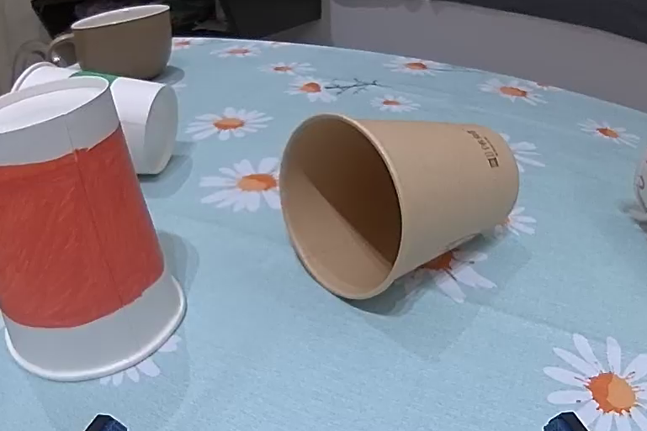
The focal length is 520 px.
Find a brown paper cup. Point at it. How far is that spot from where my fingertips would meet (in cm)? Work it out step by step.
Where the fingertips would meet: pixel (332, 419), depth ≈ 12.9 cm
Brown paper cup: pixel (379, 197), depth ≈ 23.9 cm
Ahead = object depth − fingertip depth = 23.9 − 12.9 = 11.0 cm
Right of the fingertips ≈ 2.3 cm
Down from the fingertips ≈ -7.4 cm
Straight-line distance = √(ahead² + right² + down²) = √(11.0² + 2.3² + (-7.4)²) = 13.5 cm
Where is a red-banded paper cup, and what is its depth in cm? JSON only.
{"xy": [88, 298], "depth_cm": 15.7}
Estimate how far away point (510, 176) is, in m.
0.214
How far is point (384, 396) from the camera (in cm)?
16.7
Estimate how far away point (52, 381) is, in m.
0.168
